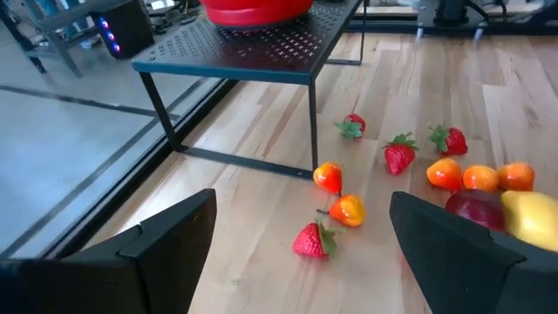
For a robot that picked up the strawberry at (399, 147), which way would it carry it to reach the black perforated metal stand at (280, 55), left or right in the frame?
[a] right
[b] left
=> b
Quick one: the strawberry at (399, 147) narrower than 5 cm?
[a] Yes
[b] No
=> a
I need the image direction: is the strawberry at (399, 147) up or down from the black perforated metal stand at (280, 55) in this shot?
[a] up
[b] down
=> b
